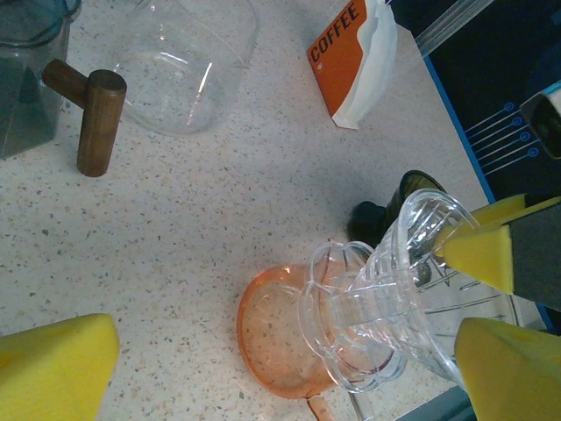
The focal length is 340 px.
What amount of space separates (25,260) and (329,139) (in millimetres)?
346

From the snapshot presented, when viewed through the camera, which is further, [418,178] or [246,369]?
[418,178]

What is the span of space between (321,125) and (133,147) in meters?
0.248

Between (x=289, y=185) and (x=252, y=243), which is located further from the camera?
(x=289, y=185)

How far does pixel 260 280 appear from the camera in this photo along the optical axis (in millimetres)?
290

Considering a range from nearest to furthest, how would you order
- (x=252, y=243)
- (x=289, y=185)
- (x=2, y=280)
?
(x=2, y=280) → (x=252, y=243) → (x=289, y=185)

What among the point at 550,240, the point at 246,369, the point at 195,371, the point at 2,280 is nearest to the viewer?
the point at 550,240

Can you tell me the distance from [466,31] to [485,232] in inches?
31.75

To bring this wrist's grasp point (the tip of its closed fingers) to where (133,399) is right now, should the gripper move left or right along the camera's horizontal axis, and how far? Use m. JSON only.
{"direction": "left", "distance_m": 0.093}

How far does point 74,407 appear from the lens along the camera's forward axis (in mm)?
77

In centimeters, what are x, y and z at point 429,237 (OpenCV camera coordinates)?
(8.7, 1.6, 19.7)

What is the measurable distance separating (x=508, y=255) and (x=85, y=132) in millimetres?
242

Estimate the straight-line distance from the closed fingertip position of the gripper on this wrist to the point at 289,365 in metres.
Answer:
0.210

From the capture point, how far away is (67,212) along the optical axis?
0.232m

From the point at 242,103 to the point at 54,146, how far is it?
0.193m

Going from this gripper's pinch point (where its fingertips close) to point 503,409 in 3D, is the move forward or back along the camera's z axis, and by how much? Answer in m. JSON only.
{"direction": "back", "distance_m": 0.019}

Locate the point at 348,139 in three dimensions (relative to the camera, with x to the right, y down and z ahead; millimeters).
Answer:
(93, -96, 469)

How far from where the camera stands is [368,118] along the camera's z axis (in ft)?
1.726

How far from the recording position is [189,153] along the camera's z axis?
1.016ft

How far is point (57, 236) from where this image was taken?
0.729 ft

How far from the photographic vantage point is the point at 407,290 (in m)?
0.149

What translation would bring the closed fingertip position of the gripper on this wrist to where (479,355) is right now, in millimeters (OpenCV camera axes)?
(47, 1, -10)

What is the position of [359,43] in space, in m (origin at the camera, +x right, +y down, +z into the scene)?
(0.098, -0.205, 0.417)

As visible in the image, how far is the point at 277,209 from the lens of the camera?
0.343 meters

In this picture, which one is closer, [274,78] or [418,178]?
[418,178]

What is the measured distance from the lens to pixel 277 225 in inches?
13.17

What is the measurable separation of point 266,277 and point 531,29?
769 millimetres
